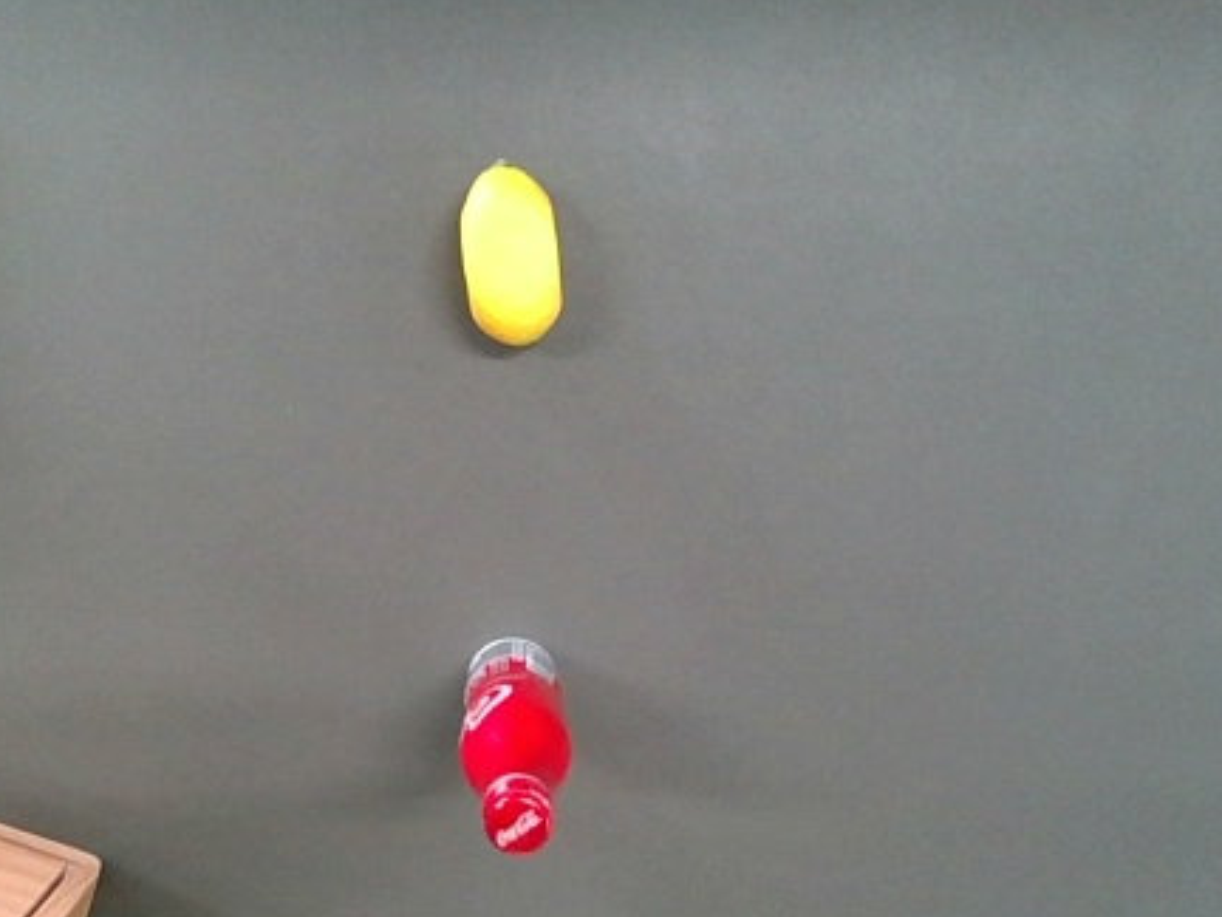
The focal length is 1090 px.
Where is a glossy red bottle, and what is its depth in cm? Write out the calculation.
Position in the image: (516, 731)
Opposite edges: (459, 745), (569, 745)
Size in pixels = 569 - 459 = 110 px
Actual size ≈ 5.0 cm
Distance = focal length × actual size / size in pixels = 1090 × 5.0 / 110 = 49.5 cm
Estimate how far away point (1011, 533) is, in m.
0.596
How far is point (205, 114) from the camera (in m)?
0.542
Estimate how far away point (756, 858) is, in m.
0.634
